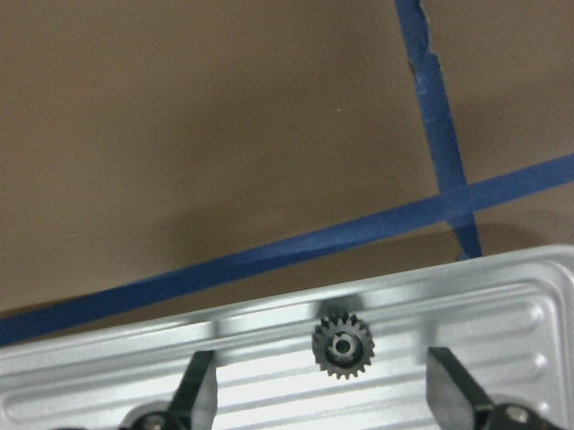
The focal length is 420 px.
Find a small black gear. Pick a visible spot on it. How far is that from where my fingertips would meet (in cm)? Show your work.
Where the fingertips would meet: at (319, 365), depth: about 16.0 cm
Small black gear: at (343, 345), depth: about 14.6 cm
Forward = object depth - fingertip depth = 14.6 - 16.0 = -1.4 cm
Right of the fingertips: about 0.7 cm
Down from the fingertips: about -1.2 cm
Total distance = sqrt(forward^2 + right^2 + down^2) = sqrt((-1.4)^2 + 0.7^2 + (-1.2)^2) = 2.0 cm
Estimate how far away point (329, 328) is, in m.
0.143
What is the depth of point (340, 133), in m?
0.147
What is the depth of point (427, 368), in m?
0.144
